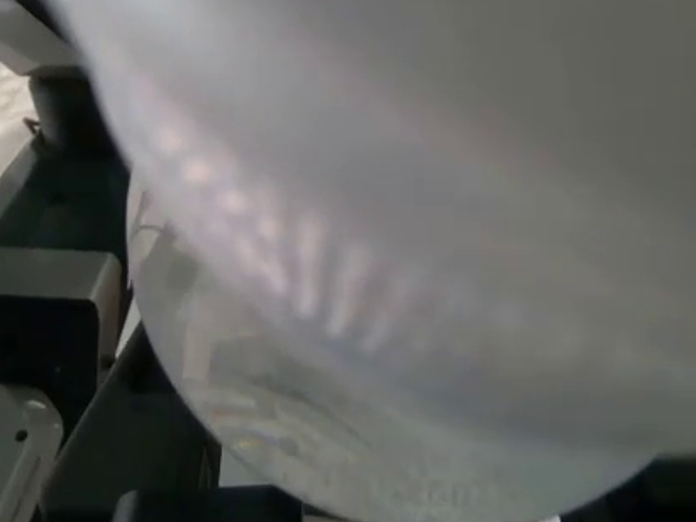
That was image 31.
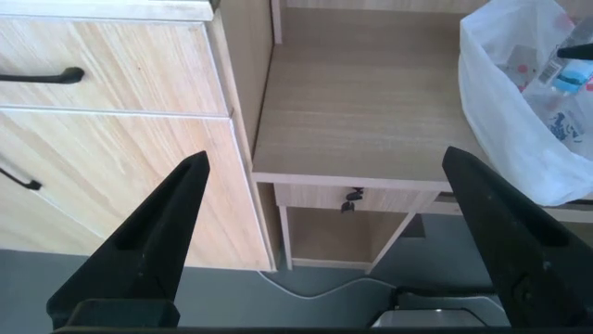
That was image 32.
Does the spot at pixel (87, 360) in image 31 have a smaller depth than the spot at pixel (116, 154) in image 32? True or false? True
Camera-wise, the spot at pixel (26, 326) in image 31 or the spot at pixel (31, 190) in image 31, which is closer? spot at pixel (26, 326) in image 31
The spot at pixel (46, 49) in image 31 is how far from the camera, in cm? 44.0
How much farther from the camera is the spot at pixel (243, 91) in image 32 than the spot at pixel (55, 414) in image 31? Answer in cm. 5.4
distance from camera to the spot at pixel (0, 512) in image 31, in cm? 30.6
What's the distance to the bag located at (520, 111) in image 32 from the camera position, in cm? 41.2
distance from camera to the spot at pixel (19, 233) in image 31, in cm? 43.3
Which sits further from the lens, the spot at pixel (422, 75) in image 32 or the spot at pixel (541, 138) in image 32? spot at pixel (422, 75) in image 32
